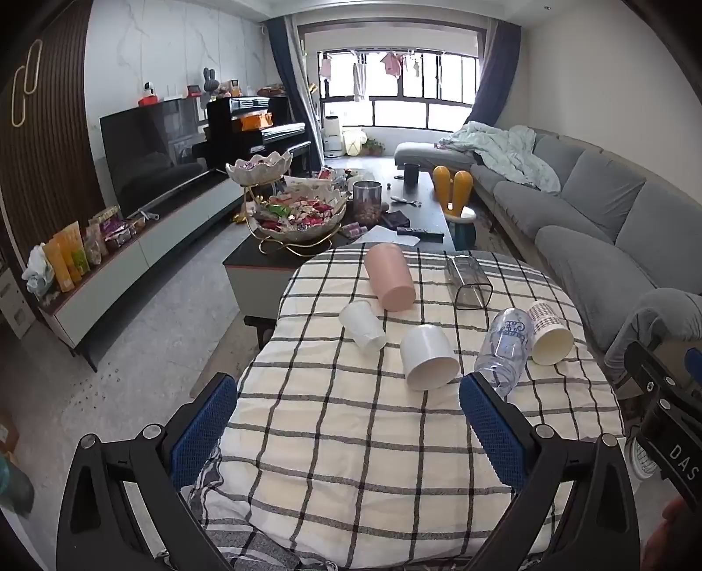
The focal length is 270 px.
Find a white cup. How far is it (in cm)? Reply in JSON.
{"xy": [430, 363], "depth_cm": 29.2}
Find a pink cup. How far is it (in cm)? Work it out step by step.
Pixel: (386, 264)
Edges: (378, 243), (400, 311)
Apparent size = sqrt((400 - 378)^2 + (311 - 243)^2) = 71 px
True size ≈ 12.3 cm
Distance = focal length * true size / apparent size = 270 * 12.3 / 71 = 46.8 cm
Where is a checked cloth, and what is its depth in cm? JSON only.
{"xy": [332, 464], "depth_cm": 25.3}
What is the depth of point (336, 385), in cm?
33.7
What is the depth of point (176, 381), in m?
0.88
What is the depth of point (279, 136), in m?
2.25
